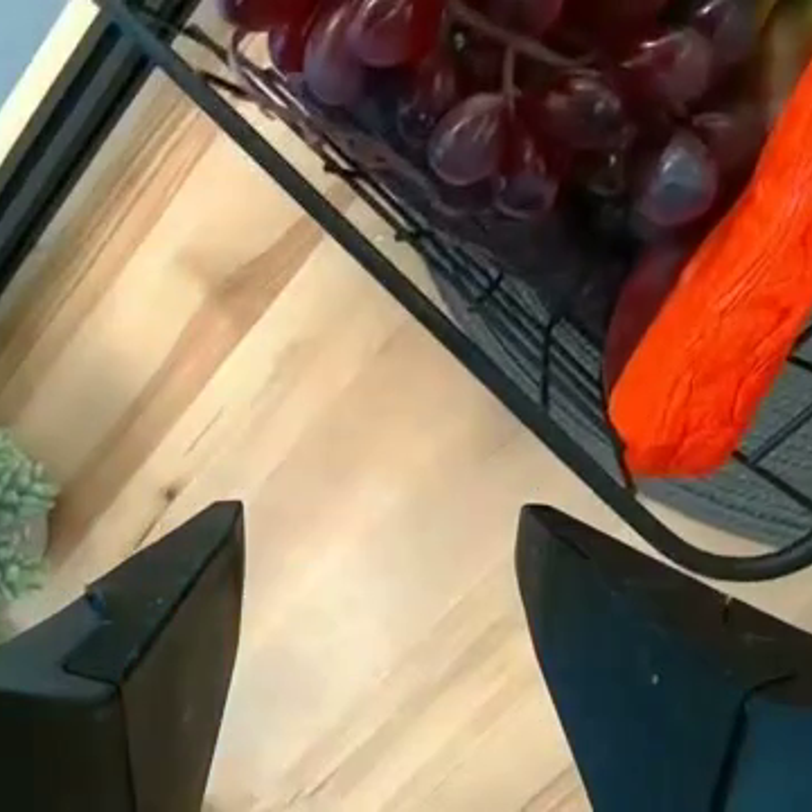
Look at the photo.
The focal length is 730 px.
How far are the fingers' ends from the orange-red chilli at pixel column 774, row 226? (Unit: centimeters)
12.0 cm

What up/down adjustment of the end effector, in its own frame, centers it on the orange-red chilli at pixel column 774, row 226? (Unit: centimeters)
up by 3.9 cm

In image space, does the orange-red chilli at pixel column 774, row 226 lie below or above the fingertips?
above

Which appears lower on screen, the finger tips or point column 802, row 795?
point column 802, row 795

